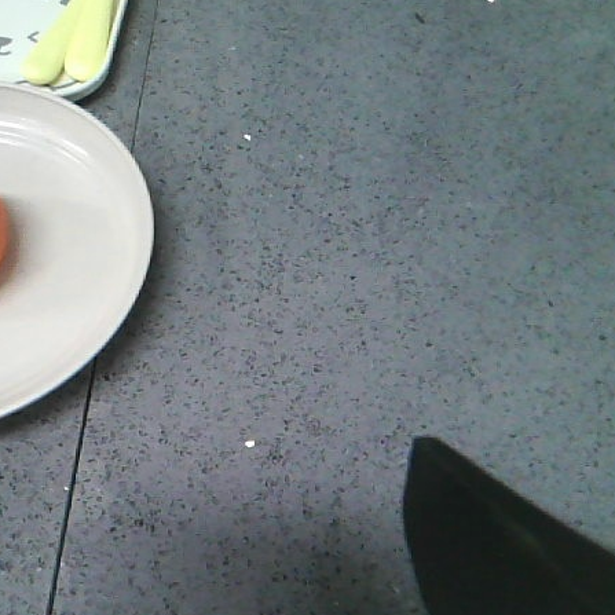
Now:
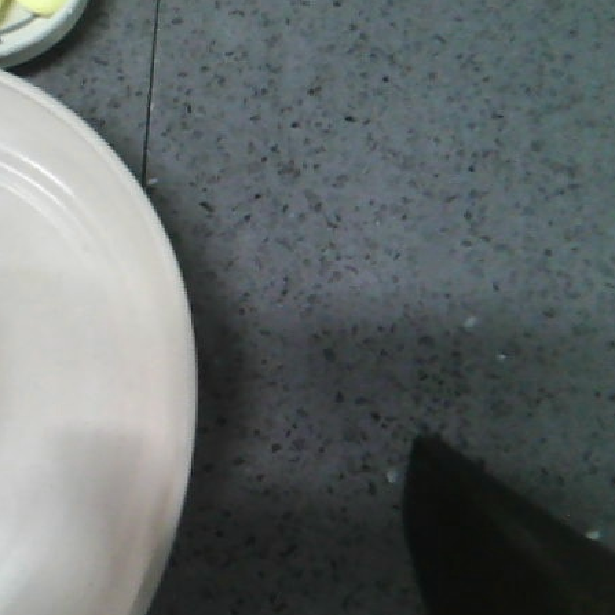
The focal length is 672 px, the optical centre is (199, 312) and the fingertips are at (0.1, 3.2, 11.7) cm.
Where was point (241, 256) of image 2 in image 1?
[177, 205]
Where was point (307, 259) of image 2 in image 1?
[211, 209]
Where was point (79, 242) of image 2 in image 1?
[95, 188]
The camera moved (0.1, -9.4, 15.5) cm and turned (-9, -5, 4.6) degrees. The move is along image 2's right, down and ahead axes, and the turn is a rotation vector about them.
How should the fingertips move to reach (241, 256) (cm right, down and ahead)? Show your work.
In image 1: (177, 205)
Lens distortion: small
With the camera's turn undone = (177, 205) rotated by (9, 5, -4.6) degrees = (223, 93)
Parallax in y = 93 − 256 = -163 px
Pixels from centre = 93 − 312 = -219 px
Depth = (focal length × move down − pixels from centre × move ahead) / parallax = (672 × (-9.4) − (-219) × 15.5) / (-163) = (-6316.8 − (-3394.5)) / (-163) = -2922.3 / (-163) = 17.9 cm
Right of the camera = (x − centre x) × depth / focal length = (241 − 199) × 17.9 / 672 = 1.1 cm
Down from the camera = (y − centre y) × depth / focal length = (256 − 312) × 17.9 / 672 = -1.5 cm
From the fingertips = (right, down, depth) − fingertips = (1.1, -1.5, 17.9) − (0.1, 3.2, 11.7) = (1.0, -4.7, 6.2) cm
Between the fingers? no
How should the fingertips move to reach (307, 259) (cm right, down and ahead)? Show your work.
In image 1: (211, 209)
Lens distortion: small
With the camera's turn undone = (211, 209) rotated by (9, 5, -4.6) degrees = (258, 94)
Parallax in y = 94 − 259 = -165 px
Pixels from centre = 94 − 312 = -218 px
Depth = (focal length × move down − pixels from centre × move ahead) / parallax = (672 × (-9.4) − (-218) × 15.5) / (-165) = (-6316.8 − (-3379)) / (-165) = -2937.8 / (-165) = 17.8 cm
Right of the camera = (x − centre x) × depth / focal length = (307 − 199) × 17.8 / 672 = 2.9 cm
Down from the camera = (y − centre y) × depth / focal length = (259 − 312) × 17.8 / 672 = -1.4 cm
From the fingertips = (right, down, depth) − fingertips = (2.9, -1.4, 17.8) − (0.1, 3.2, 11.7) = (2.8, -4.6, 6.1) cm
Between the fingers? no
